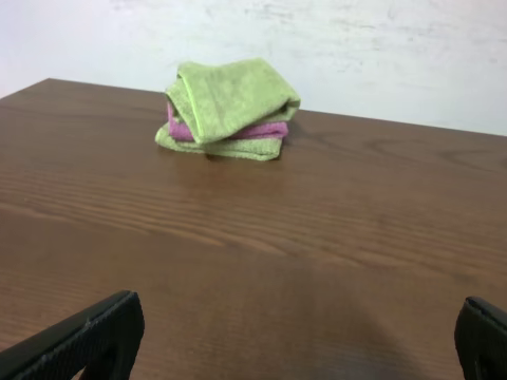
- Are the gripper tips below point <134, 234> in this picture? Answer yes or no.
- Yes.
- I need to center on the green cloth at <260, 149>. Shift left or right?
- Left.
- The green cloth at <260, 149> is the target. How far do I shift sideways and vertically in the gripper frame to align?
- 5.0cm left / 8.1cm down.
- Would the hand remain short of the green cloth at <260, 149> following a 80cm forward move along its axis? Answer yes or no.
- No.
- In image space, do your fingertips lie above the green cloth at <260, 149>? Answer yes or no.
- No.
